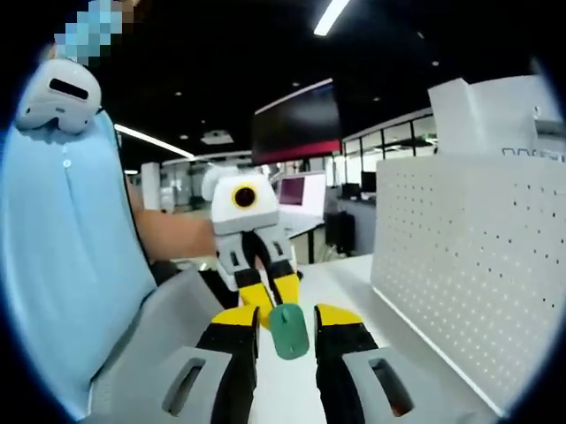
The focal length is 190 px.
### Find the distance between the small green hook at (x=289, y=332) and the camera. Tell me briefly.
Around 11.2 centimetres.

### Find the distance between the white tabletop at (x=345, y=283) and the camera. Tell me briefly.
Around 54.5 centimetres.

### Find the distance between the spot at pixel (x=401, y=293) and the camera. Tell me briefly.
Around 35.7 centimetres.

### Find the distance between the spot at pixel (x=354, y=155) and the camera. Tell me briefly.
Around 472.2 centimetres.

